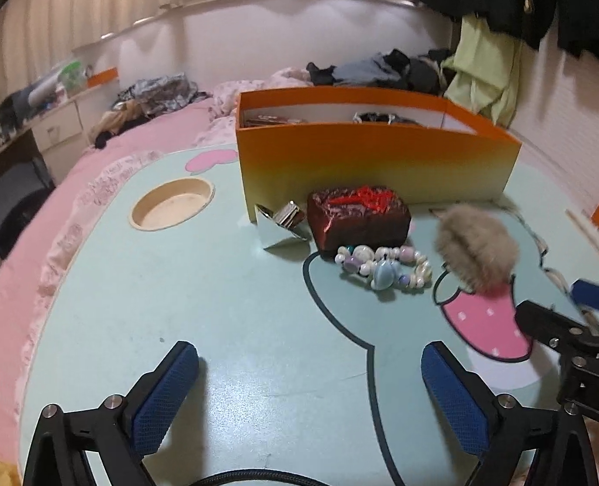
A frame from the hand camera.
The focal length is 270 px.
the pale green lap table @ [231, 302] depth	13.4 centimetres
range delta the orange box @ [375, 162] minus the grey-brown fur pompom @ [478, 246]	3.9 centimetres
the dark red pouch @ [359, 217] distance from viewpoint	14.3 centimetres
3D dist the grey-brown fur pompom @ [478, 246] to the dark red pouch @ [359, 217]	7.0 centimetres
farther target (point [438, 352], point [123, 222])	Point [123, 222]
direct distance the pale green lap table @ [231, 302]–the orange box @ [375, 162]	12.1 centimetres
point [151, 315] distance from viewpoint	12.7 centimetres
